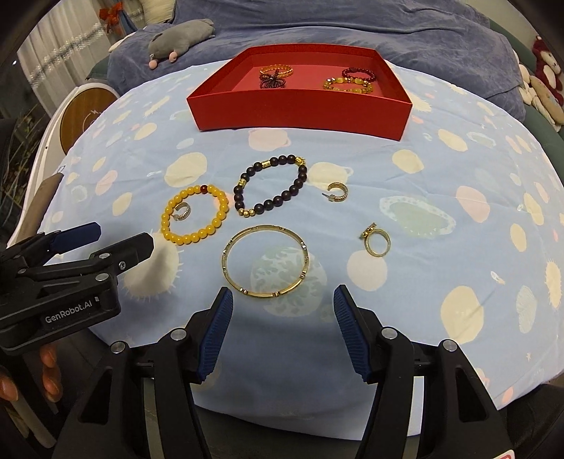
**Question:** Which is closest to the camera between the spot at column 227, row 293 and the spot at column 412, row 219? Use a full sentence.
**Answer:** Between the spot at column 227, row 293 and the spot at column 412, row 219, the one closer to the camera is the spot at column 227, row 293.

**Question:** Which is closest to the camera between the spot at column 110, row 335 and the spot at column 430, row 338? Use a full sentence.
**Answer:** Between the spot at column 110, row 335 and the spot at column 430, row 338, the one closer to the camera is the spot at column 430, row 338.

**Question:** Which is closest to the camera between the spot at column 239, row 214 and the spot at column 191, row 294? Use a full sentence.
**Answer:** Between the spot at column 239, row 214 and the spot at column 191, row 294, the one closer to the camera is the spot at column 191, row 294.

